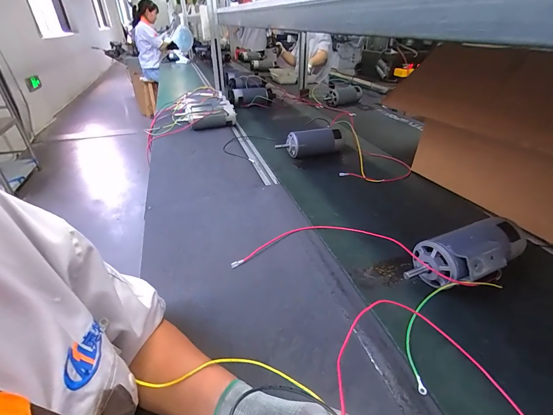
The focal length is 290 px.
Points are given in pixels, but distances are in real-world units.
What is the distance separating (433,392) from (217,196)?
0.573 metres

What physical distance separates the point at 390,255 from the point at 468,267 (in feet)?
0.450

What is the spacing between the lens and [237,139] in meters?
1.086

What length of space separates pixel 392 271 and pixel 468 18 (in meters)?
0.405

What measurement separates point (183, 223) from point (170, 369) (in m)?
0.393

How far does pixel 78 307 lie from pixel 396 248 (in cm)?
51.9

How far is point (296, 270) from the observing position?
0.522m

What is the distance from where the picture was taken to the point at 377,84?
1558 millimetres

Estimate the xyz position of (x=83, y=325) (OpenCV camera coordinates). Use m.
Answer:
(-0.141, 0.086, 0.210)

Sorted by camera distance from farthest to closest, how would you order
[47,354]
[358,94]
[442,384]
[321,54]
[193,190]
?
[321,54] > [358,94] > [193,190] > [442,384] > [47,354]

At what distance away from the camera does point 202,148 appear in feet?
3.468

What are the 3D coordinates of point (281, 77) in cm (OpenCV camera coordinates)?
(3.5, -98.5, 217.7)

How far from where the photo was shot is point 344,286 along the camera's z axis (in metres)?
0.485

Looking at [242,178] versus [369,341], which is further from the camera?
[242,178]

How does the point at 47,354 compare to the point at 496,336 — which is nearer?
the point at 47,354

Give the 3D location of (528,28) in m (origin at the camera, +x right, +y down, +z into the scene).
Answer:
(0.165, -0.117, 0.187)

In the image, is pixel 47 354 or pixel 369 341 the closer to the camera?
pixel 47 354

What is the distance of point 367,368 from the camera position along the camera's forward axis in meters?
0.372

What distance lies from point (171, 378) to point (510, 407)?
0.389m

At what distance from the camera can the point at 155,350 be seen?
12.16 inches

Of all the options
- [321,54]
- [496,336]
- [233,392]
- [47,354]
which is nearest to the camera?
[47,354]

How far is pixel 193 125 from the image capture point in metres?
1.186

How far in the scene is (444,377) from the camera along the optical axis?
360 mm
